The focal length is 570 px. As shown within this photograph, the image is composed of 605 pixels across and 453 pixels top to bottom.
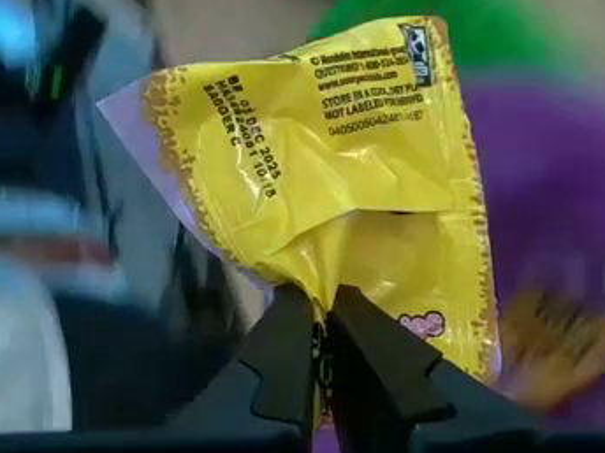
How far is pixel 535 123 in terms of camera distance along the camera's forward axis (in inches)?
11.87

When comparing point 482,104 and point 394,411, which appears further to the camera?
point 482,104

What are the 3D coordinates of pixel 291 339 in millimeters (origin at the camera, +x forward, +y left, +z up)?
(81, 2, -16)

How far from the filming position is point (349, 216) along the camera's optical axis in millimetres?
109

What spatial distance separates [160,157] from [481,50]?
0.27m

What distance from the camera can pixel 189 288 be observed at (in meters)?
0.44

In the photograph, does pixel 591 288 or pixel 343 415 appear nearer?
pixel 343 415

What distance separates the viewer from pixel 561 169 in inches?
11.43

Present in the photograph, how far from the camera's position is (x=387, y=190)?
112 mm

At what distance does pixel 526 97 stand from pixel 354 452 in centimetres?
27.0

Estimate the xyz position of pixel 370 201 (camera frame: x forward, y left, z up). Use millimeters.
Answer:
(110, -13, 5)

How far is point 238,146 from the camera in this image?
0.11m

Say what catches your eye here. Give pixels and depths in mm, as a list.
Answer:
- yellow-wrapped candy (317,160): 109 mm

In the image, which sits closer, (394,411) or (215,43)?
(394,411)

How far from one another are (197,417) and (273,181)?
0.179 ft

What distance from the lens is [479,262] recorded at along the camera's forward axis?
11.6cm

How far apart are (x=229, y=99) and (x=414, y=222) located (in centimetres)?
4.3

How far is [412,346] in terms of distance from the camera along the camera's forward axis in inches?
3.14
